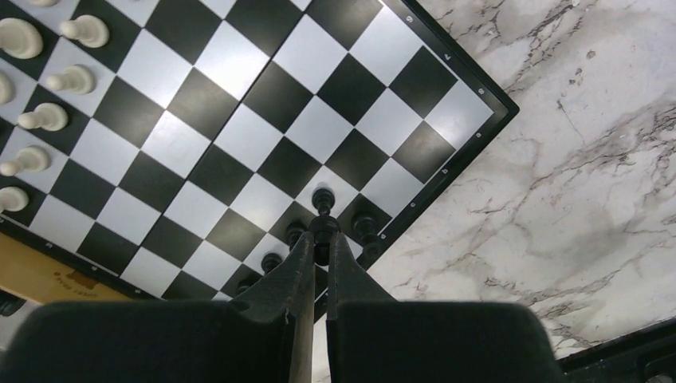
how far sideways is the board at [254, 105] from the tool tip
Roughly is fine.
45 millimeters left, approximately.
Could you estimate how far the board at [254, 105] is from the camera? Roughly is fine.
Its depth is about 210 millimeters.
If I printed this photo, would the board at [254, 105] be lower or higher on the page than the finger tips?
In the photo, the board at [254, 105] appears higher than the finger tips.
